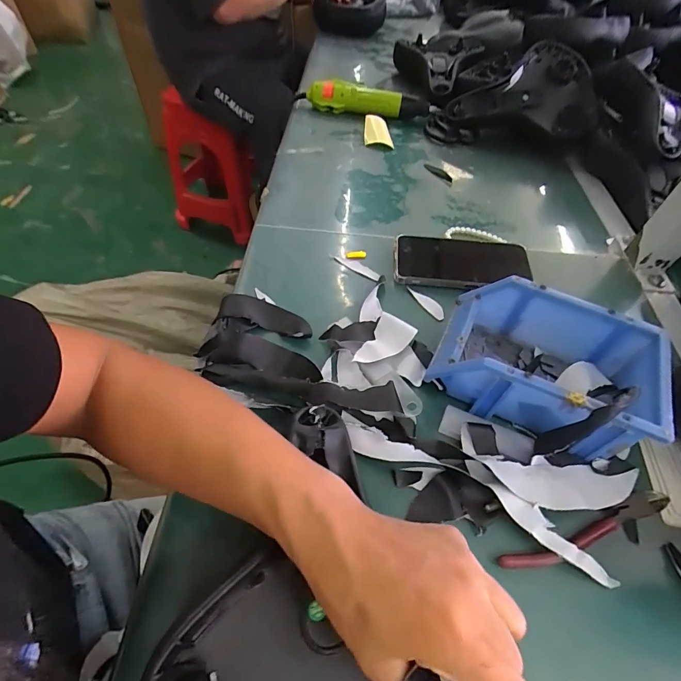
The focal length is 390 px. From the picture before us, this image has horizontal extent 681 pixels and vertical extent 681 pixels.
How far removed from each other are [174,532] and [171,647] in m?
0.108

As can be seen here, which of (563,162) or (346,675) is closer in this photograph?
(346,675)

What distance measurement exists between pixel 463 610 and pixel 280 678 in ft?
0.380

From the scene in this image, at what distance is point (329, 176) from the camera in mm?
639

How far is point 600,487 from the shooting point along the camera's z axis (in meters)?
0.320

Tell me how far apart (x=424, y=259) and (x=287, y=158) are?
0.338 meters

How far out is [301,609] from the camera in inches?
8.99

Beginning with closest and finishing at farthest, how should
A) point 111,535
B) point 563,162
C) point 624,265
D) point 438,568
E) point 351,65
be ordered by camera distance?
point 438,568, point 111,535, point 624,265, point 563,162, point 351,65

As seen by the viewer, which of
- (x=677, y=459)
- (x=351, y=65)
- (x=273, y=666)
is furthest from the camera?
(x=351, y=65)

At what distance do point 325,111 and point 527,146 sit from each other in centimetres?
39.6

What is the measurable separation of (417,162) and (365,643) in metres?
0.675

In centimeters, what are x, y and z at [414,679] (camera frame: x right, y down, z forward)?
(3.3, 15.1, 17.4)

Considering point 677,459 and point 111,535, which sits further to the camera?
point 111,535

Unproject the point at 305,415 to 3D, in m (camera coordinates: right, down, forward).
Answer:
(-0.028, 0.061, 0.316)

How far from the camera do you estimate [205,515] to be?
0.297 meters

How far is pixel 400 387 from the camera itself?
37.7 centimetres

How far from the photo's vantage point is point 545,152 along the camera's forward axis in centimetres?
70.6

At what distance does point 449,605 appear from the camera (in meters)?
0.171

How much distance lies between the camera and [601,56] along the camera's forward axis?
76.6 cm

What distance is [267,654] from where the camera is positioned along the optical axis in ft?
0.707

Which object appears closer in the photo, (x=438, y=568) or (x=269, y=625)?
(x=438, y=568)

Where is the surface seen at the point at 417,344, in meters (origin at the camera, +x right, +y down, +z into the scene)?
(0.080, 0.004, 0.404)

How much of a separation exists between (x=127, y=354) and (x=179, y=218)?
1.794 m
